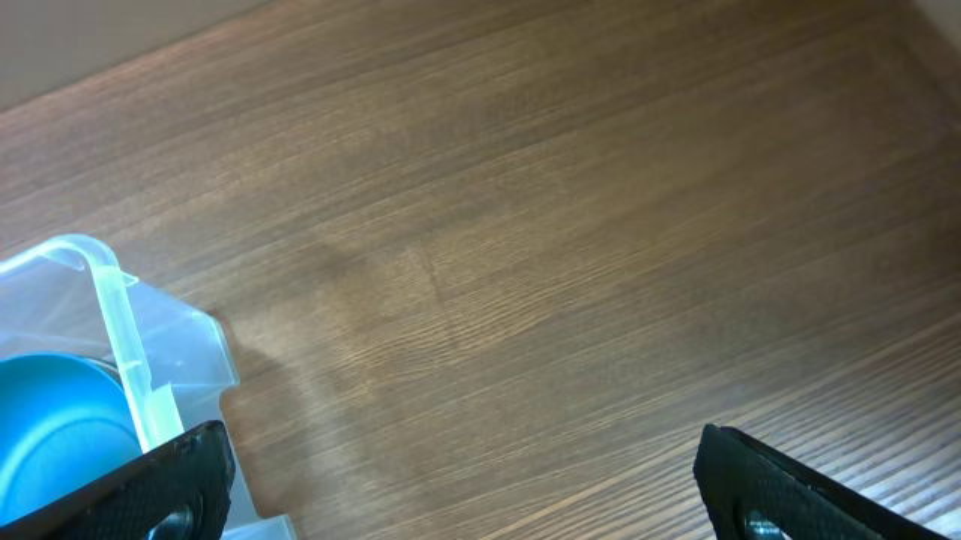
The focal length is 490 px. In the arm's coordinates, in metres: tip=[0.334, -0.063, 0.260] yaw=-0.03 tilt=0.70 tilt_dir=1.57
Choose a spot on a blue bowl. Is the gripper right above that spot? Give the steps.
Blue bowl: pixel (68, 435)
Spot straight below the gripper: (487, 415)
Error right in the image ≈ -0.297 m
Error up in the image ≈ -0.017 m
Image right, in the arm's axes = (cos(yaw), sin(yaw)) = (cos(-0.03), sin(-0.03)) = (1.000, -0.030)
Image up, in the arm's axes = (-sin(yaw), cos(yaw)) = (0.030, 1.000)
Move = error right × image right + error up × image up = -0.297 × (1.000, -0.030) + (-0.017) × (0.030, 1.000) = (-0.298, -0.008) m
Goal = tip + move = (0.334, -0.063) + (-0.298, -0.008) = (0.036, -0.071) m
Distance to move = √((-0.298)² + (-0.008)²) = 0.298 m
Lined up (within 0.02 m)? 0.298 ≥ 0.02, so no
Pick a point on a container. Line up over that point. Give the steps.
Container: pixel (81, 309)
Spot straight below the gripper: (487, 415)
Error right in the image ≈ -0.262 m
Error up in the image ≈ 0.064 m
Image right, in the arm's axes = (cos(yaw), sin(yaw)) = (cos(-0.03), sin(-0.03)) = (1.000, -0.030)
Image up, in the arm's axes = (-sin(yaw), cos(yaw)) = (0.030, 1.000)
Move = error right × image right + error up × image up = -0.262 × (1.000, -0.030) + 0.064 × (0.030, 1.000) = (-0.260, 0.072) m
Goal = tip + move = (0.334, -0.063) + (-0.260, 0.072) = (0.074, 0.009) m
Distance to move = √((-0.260)² + 0.072²) = 0.270 m
Lined up to begin with (within 0.02 m)? 0.270 ≥ 0.02, so no
